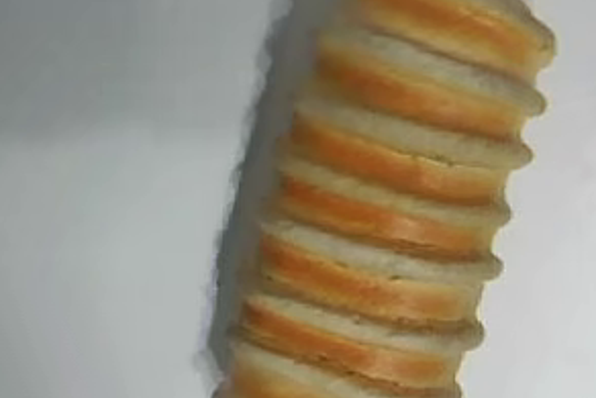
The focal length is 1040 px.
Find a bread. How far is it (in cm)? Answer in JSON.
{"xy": [354, 331], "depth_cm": 26.3}
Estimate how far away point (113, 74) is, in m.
0.301
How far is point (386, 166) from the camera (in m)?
0.260
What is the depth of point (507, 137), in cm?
27.1
